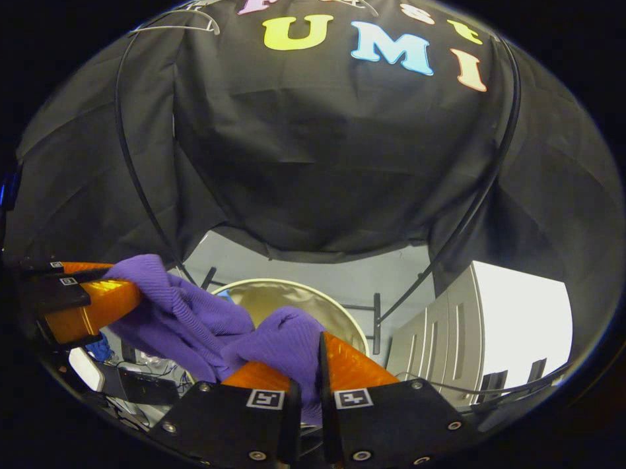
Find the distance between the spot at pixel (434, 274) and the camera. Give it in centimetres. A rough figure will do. 113 centimetres
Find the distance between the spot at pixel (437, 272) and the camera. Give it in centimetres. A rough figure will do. 114 centimetres
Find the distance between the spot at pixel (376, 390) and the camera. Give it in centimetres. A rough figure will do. 6 centimetres
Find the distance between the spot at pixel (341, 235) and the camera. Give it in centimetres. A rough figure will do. 101 centimetres
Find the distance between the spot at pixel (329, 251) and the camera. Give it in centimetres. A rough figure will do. 106 centimetres
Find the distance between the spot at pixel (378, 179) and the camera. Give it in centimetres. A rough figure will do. 81 centimetres
